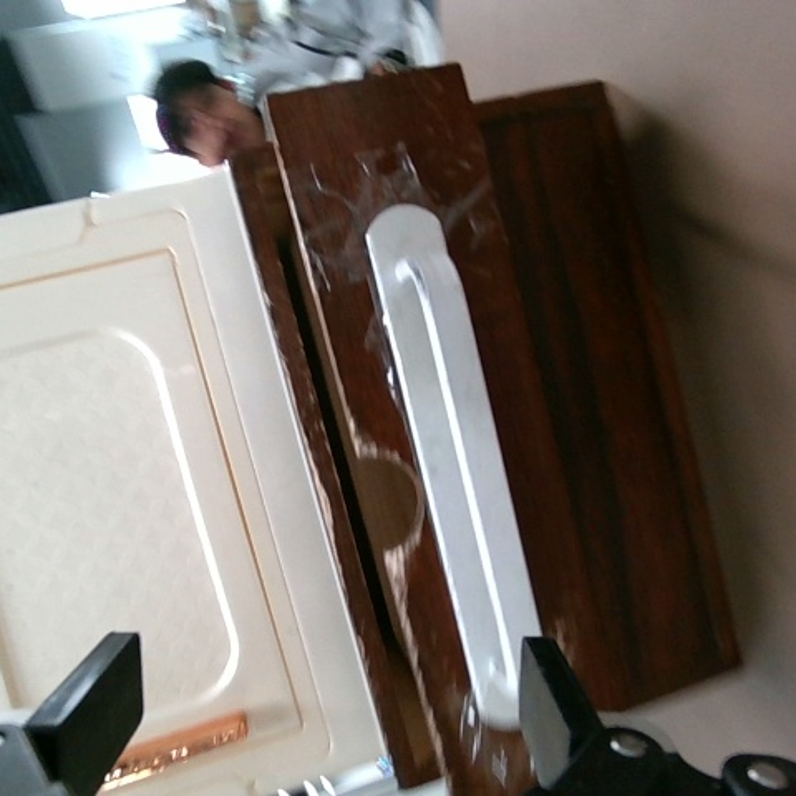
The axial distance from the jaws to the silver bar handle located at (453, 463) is 74 mm.
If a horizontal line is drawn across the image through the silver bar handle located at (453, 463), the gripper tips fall below it.
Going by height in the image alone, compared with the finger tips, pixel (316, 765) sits lower.
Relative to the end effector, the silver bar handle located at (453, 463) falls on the right.
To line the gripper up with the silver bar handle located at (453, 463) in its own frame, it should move 41 mm to the right and 20 mm up.
